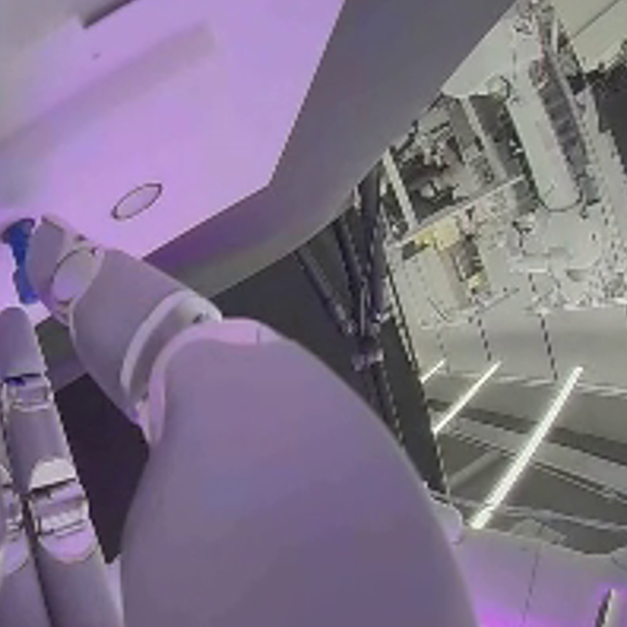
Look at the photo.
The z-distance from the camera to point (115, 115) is 11 cm.
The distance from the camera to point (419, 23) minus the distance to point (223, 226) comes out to -12 cm.
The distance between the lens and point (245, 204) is 28 cm.
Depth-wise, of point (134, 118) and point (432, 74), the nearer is point (134, 118).
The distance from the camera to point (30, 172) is 10 cm.
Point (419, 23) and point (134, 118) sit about 14 cm from each other.
